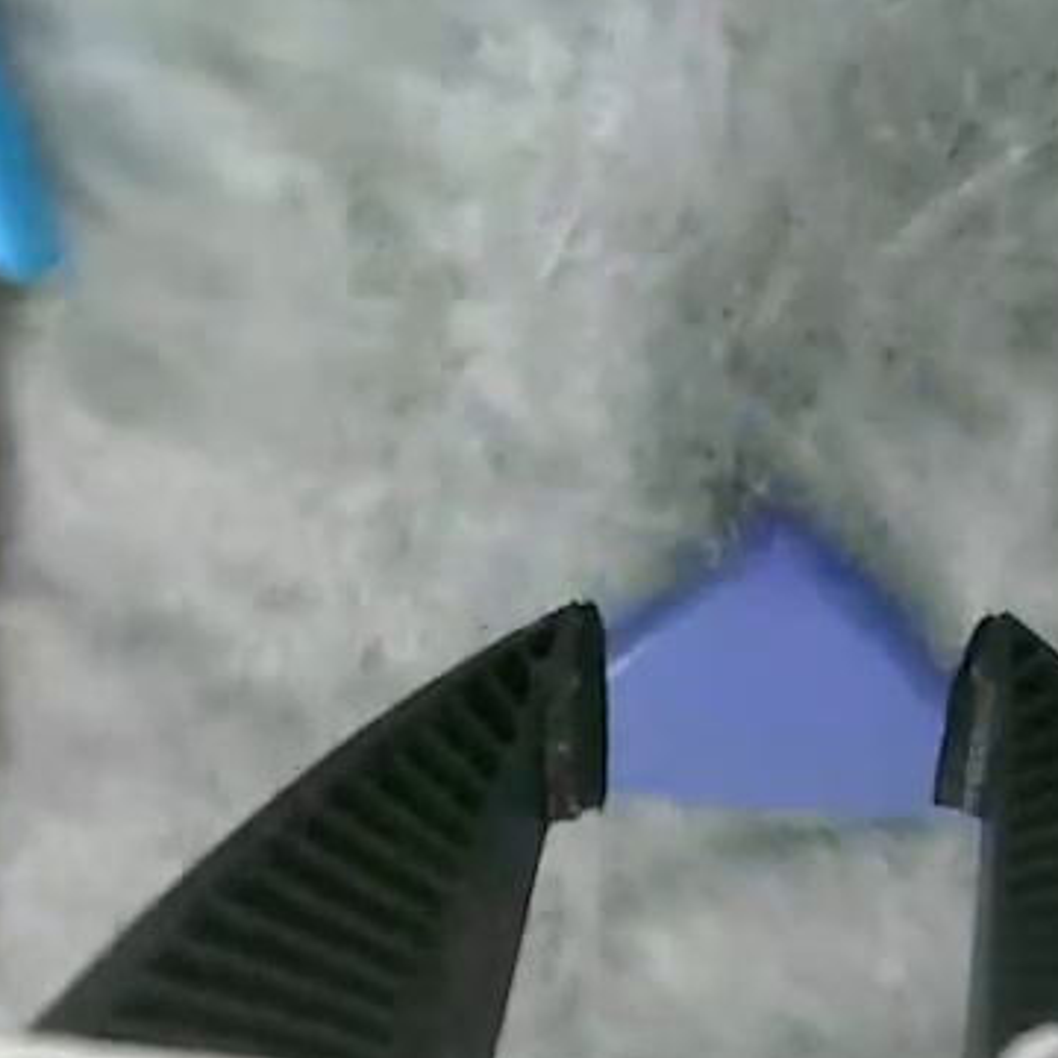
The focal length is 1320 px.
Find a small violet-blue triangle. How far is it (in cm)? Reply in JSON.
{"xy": [768, 692], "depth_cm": 13.6}
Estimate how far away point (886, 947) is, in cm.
15.9
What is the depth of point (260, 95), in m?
0.123
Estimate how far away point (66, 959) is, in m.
0.163
